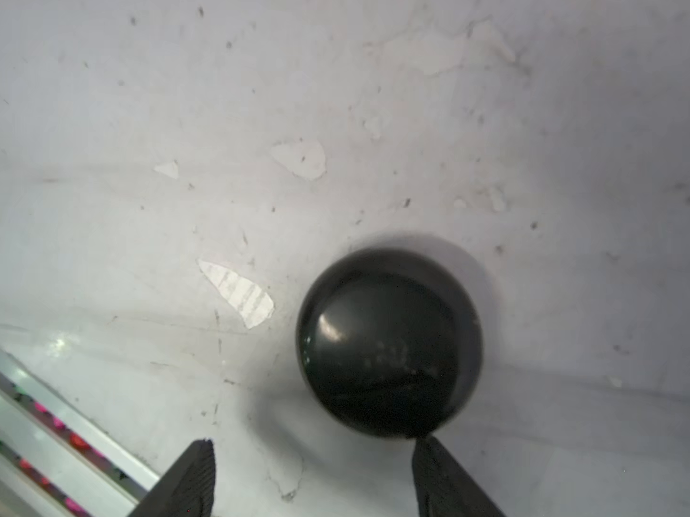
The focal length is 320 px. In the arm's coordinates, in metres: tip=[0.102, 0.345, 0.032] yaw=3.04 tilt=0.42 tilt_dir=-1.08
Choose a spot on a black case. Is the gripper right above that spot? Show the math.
Black case: at (389, 343)
Going straight down, the gripper lands at: (318, 424)
Offset right in the picture ≈ 0.023 m
Offset up in the picture ≈ 0.033 m
Picture right, in the arm's axes = (cos(yaw), sin(yaw)) = (cos(3.04), sin(3.04)) = (-0.995, 0.101)
Picture up, in the arm's axes = (-sin(yaw), cos(yaw)) = (-0.101, -0.995)
Move = offset right × picture right + offset up × picture up = 0.023 × (-0.995, 0.101) + 0.033 × (-0.101, -0.995) = (-0.026, -0.031) m
Goal = tip + move = (0.102, 0.345) + (-0.026, -0.031) = (0.076, 0.314) m
Distance to move = √((-0.026)² + (-0.031)²) = 0.040 m
Lined up (within 0.02 m)? 0.040 ≥ 0.02, so no
